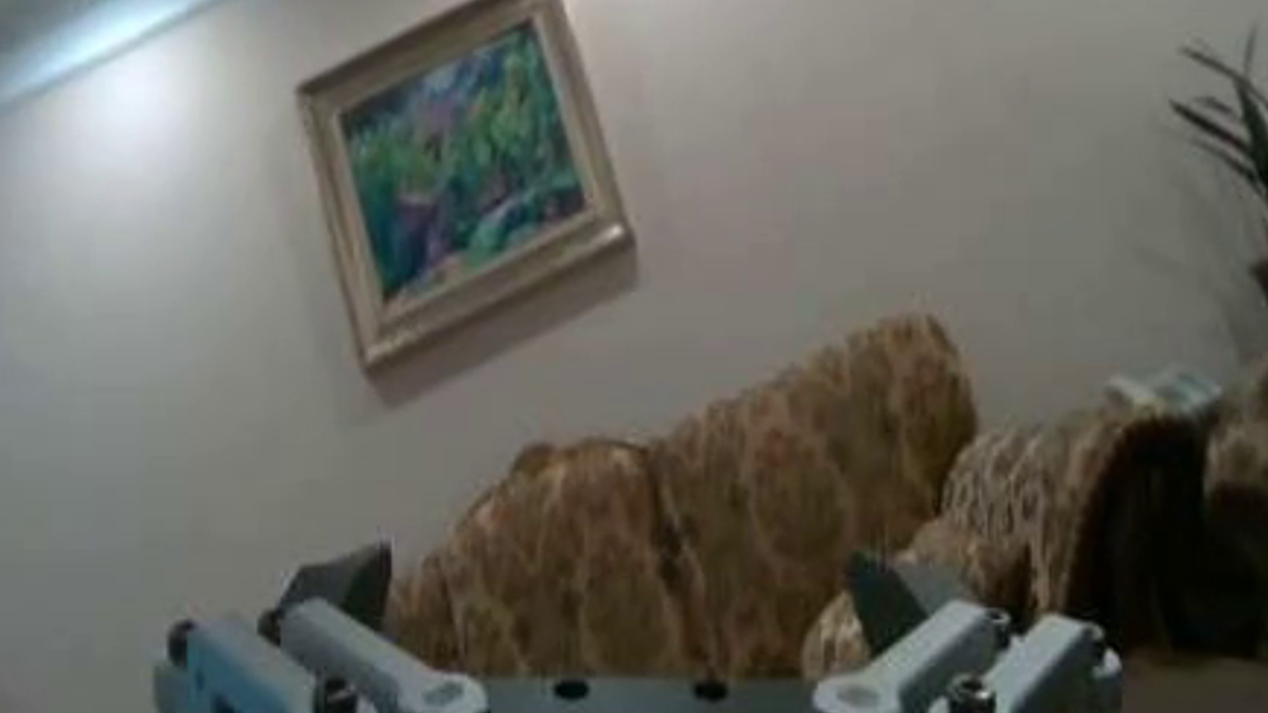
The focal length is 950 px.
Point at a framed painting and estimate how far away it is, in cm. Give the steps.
Position in the image: (460, 150)
Opposite edges: (332, 227), (590, 103)
Apparent size = √((590 - 332)² + (227 - 103)²) = 286 px
Actual size ≈ 79.6 cm
Distance = focal length × actual size / apparent size = 950 × 79.6 / 286 = 264.4 cm
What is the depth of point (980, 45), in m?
2.74
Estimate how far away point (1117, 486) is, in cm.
160.3
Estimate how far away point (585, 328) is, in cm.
268.3
